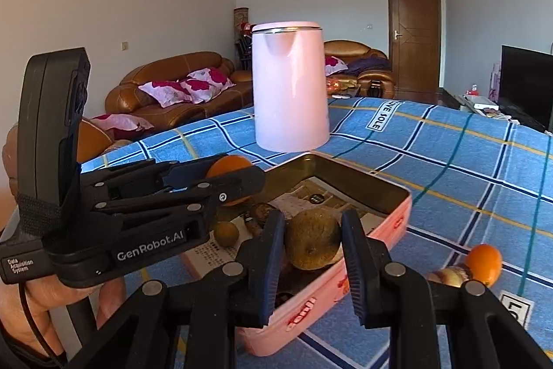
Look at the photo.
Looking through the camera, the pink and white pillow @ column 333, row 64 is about 3.510 m away.
